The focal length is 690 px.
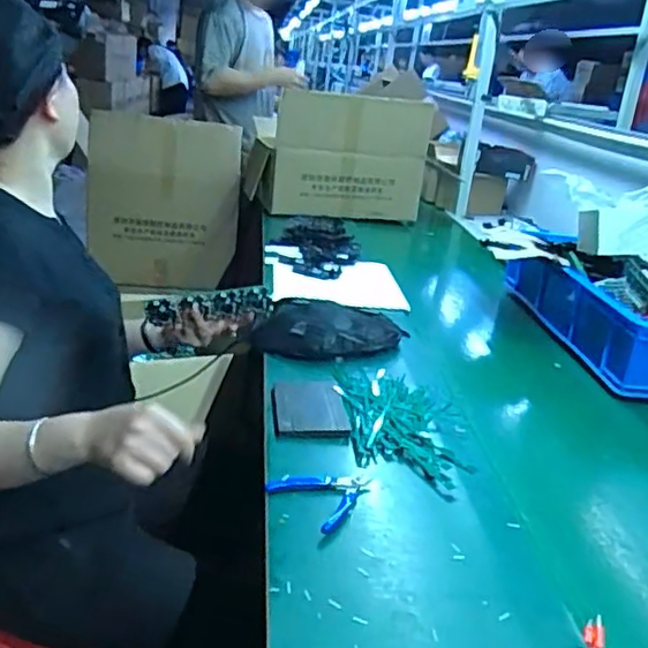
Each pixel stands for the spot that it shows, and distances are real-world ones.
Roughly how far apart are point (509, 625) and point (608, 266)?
88.9 centimetres

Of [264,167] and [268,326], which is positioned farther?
[264,167]

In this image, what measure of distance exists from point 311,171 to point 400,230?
339 mm

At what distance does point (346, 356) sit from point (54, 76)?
1.981 ft

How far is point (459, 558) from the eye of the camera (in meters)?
0.737

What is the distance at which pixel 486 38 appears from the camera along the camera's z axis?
219.3cm

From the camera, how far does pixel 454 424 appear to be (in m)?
1.009

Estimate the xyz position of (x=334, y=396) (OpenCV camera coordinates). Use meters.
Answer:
(0.016, 0.107, 1.033)

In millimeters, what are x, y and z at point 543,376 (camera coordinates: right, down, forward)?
(407, 97, 1288)

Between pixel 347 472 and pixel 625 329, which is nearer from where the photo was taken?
pixel 347 472

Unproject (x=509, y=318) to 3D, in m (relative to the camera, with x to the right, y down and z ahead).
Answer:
(0.414, -0.012, 1.552)

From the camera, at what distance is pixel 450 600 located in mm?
679

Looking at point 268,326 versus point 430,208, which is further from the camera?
point 430,208

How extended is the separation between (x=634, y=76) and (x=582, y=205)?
1.019 meters

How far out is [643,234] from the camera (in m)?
1.308

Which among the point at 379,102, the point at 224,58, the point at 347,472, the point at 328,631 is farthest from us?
the point at 224,58

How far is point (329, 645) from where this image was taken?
61.2 cm

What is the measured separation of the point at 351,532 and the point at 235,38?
2.038 meters

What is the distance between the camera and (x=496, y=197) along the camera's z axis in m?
2.449

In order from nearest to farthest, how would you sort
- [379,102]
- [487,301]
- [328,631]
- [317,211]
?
[328,631] < [487,301] < [379,102] < [317,211]

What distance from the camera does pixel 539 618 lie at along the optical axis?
665mm

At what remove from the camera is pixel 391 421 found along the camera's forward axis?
97.8 centimetres

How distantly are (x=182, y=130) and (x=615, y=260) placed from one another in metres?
1.424
